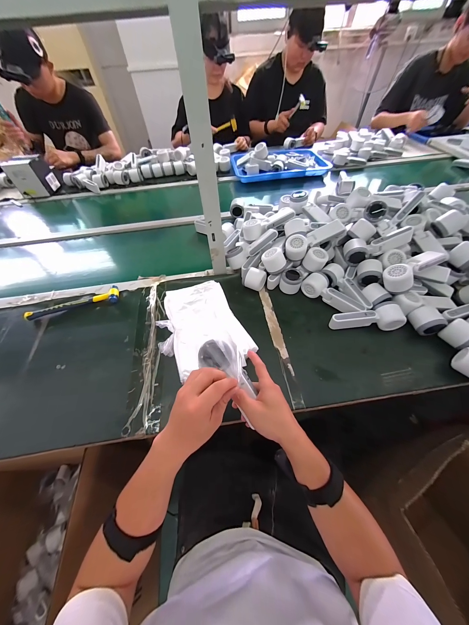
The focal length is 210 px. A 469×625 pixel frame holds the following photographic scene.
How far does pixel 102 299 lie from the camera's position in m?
0.612

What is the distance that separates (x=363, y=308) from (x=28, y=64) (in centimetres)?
166.1

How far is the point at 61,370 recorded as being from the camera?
1.689 ft

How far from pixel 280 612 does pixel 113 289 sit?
69.8 centimetres

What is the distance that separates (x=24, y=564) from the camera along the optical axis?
65.6cm

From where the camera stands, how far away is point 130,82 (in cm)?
182.2

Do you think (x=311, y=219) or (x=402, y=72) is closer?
(x=311, y=219)

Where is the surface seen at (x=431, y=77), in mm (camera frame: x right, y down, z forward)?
(1205, -1438, 1299)

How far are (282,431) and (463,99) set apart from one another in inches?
84.05

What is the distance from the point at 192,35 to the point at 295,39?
1464mm

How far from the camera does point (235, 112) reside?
1405 millimetres

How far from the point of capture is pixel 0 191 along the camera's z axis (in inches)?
43.87

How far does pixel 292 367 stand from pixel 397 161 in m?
1.311

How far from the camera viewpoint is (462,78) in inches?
48.65

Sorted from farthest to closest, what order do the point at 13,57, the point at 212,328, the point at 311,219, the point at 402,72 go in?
the point at 402,72 → the point at 13,57 → the point at 311,219 → the point at 212,328

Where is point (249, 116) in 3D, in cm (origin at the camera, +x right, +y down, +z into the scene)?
(10.6, -143.3, 155.1)

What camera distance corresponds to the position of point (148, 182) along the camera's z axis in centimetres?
112.5

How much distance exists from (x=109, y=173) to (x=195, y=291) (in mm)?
976

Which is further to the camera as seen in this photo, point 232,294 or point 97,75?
point 97,75

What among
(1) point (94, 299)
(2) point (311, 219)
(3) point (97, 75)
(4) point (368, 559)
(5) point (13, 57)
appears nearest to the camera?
(4) point (368, 559)

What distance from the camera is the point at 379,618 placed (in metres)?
0.231

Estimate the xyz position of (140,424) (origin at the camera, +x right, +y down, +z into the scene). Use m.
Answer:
(-0.187, 0.225, 0.425)
